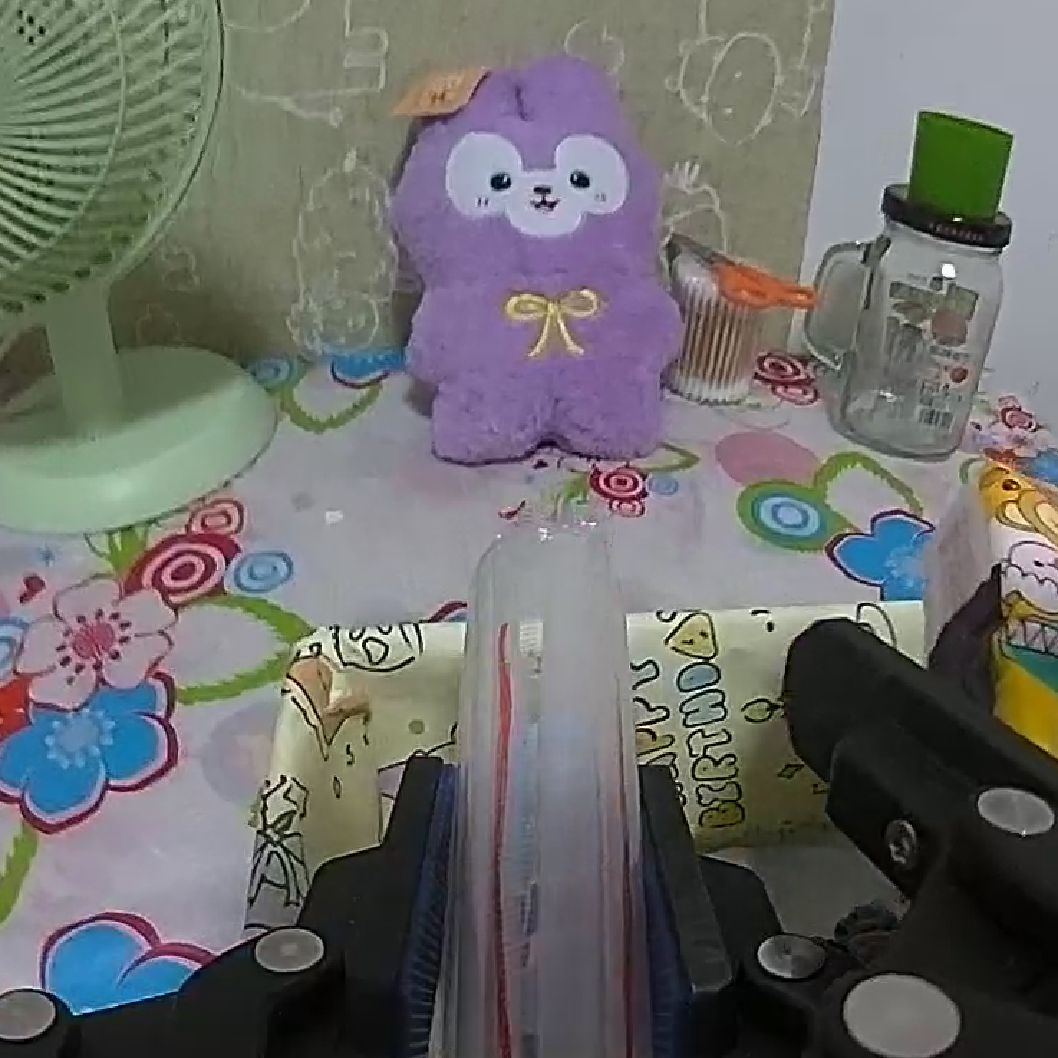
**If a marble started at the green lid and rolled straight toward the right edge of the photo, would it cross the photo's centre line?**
no

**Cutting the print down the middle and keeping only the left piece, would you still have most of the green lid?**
no

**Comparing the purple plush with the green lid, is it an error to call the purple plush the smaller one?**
yes

